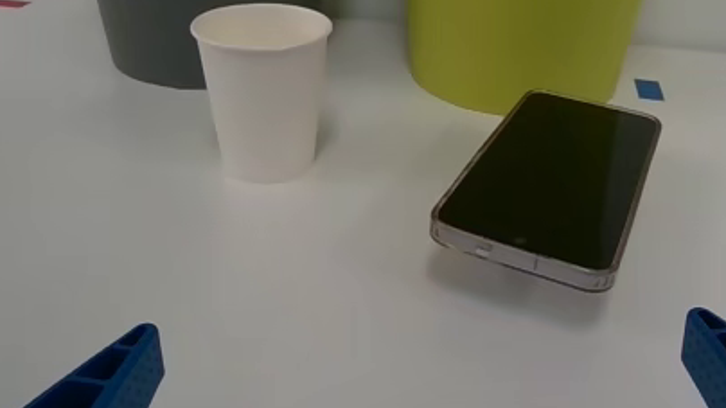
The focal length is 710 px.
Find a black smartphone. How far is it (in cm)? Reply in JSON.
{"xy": [561, 189], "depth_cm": 32.5}
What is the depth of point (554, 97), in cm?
41.3
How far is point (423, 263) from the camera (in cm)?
33.4
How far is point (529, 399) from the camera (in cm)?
26.5
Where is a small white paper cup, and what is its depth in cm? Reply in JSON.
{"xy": [265, 81], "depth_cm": 35.0}
